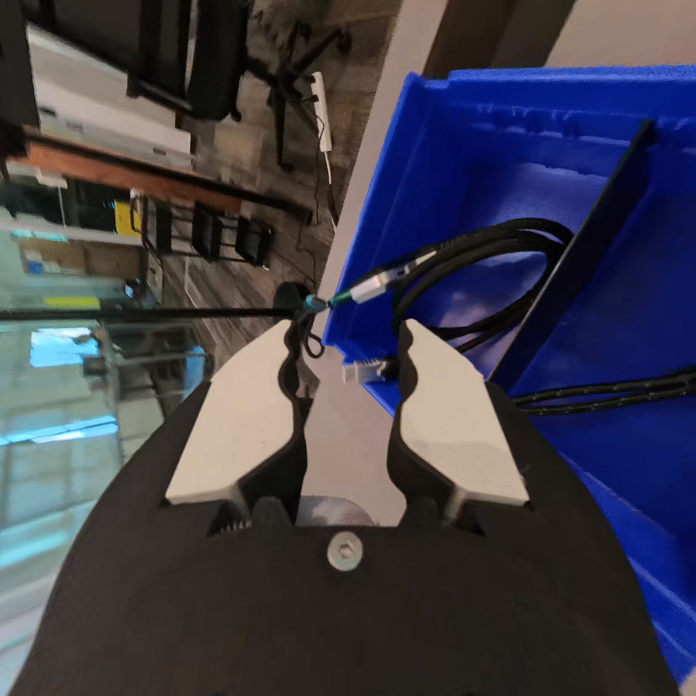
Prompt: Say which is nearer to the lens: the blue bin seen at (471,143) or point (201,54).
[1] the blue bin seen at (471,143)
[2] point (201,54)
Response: 1

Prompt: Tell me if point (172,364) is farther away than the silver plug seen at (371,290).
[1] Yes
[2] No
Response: 1

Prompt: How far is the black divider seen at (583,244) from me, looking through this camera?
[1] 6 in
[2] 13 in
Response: 1

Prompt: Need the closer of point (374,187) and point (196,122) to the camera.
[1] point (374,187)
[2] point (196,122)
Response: 1

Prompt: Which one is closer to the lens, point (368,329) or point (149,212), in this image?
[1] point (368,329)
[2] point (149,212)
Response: 1

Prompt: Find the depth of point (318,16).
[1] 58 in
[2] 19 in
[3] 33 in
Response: 1

